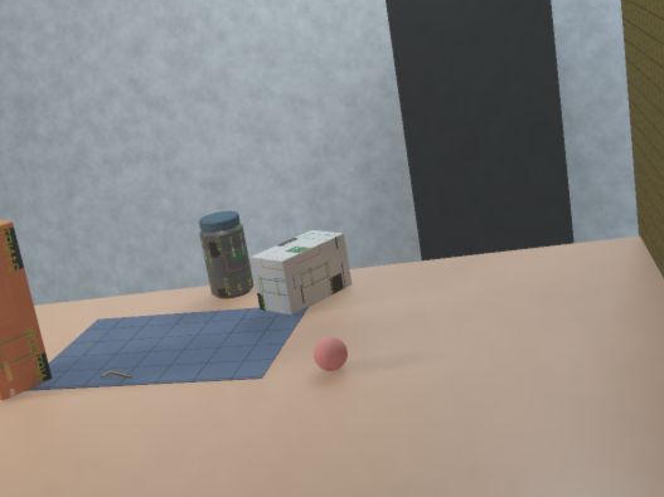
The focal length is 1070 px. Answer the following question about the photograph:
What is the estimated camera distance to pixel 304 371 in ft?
4.099

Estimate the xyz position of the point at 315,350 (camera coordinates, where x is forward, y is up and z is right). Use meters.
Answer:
(1.228, -0.118, -0.019)

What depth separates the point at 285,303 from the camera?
1.440 meters

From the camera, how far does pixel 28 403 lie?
128.8 centimetres

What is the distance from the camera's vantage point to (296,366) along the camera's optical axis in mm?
1268

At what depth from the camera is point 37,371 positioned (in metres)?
1.334

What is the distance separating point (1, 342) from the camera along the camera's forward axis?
1.295m

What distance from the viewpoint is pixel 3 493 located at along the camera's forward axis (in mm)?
1067

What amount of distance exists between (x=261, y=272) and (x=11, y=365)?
0.352m

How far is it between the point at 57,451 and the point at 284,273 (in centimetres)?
40.8

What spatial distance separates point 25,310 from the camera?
131.5 cm

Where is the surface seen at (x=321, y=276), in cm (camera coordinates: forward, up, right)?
(147.5, -3.8, -1.4)

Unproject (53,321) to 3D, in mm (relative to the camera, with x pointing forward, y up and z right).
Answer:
(1582, -109, -417)

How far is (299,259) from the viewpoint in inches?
56.68
